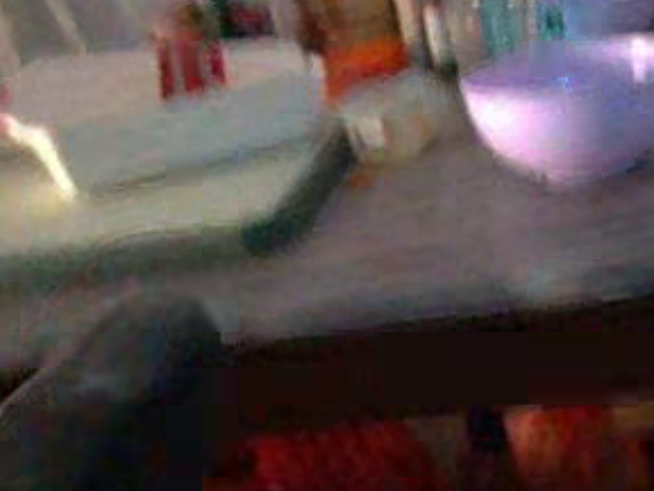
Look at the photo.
> Relative to the camera, is the point at (x=187, y=169) nearer than the point at (x=443, y=362)?
No
> Please tell me the depth of the point at (x=316, y=142) as seen from the camera.
Roughly 64.4 cm.
> Pick the farther one: the point at (x=630, y=12) or the point at (x=21, y=14).
That's the point at (x=21, y=14).
> the depth at the point at (x=205, y=55)?
69.7 cm or so.
